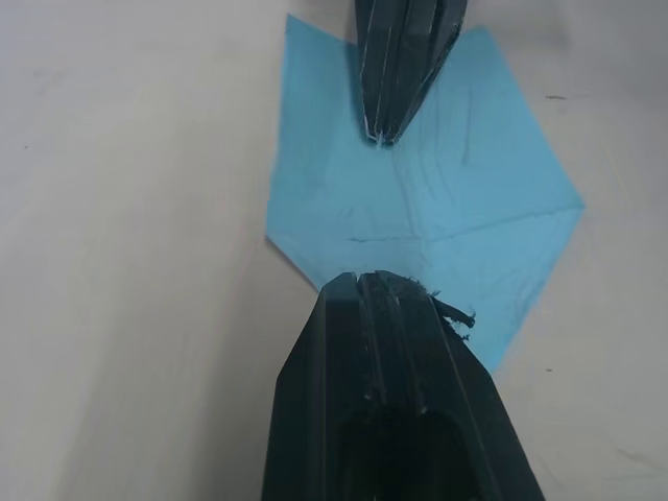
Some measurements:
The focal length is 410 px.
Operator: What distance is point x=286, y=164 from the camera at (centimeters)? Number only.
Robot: 11.4
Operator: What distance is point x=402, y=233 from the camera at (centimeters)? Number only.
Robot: 10.3
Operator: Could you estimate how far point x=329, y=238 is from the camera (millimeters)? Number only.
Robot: 101
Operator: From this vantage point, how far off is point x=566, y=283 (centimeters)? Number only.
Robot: 9.8
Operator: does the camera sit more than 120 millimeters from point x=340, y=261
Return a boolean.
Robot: false
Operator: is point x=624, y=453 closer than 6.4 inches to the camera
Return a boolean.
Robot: true
